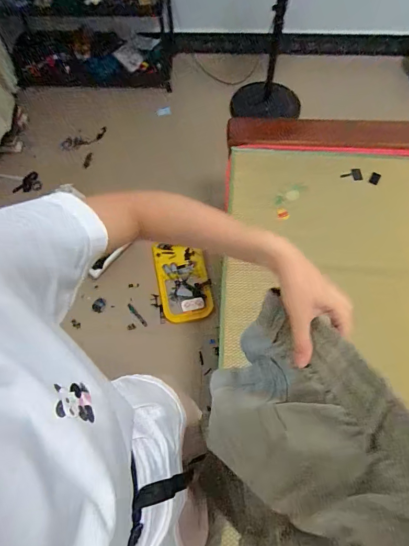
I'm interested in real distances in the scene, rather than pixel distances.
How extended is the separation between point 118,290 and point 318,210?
2.835 ft

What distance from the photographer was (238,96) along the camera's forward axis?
6.687 ft

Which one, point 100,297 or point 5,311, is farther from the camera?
point 100,297

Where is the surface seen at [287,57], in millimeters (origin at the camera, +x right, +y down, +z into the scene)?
(494, -1270, 2111)

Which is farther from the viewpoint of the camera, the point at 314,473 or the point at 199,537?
the point at 199,537

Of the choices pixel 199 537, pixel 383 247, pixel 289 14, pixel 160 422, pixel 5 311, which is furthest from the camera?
pixel 289 14

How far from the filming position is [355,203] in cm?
120.8

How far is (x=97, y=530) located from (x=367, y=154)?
1329 mm

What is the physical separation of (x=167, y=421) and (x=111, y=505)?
0.826ft

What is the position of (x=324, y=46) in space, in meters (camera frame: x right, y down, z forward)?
(0.688, -1.302, 2.053)

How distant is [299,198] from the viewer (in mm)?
1237

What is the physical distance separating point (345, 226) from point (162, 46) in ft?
5.287

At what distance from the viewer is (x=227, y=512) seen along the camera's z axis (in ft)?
2.293

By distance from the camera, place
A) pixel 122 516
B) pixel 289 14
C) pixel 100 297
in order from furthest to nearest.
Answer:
pixel 289 14 → pixel 100 297 → pixel 122 516

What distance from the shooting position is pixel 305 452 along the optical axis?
32.1 cm

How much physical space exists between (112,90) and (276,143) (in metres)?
1.243

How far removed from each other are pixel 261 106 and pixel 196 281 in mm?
1193

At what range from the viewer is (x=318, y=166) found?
1.254 metres

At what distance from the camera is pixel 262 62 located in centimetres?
188.9

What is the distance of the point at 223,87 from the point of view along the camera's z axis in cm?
204.7

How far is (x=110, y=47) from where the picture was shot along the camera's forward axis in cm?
187.6

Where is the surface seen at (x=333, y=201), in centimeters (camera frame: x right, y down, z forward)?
(44.2, -24.4, 121.5)

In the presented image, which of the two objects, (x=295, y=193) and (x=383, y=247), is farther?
(x=295, y=193)
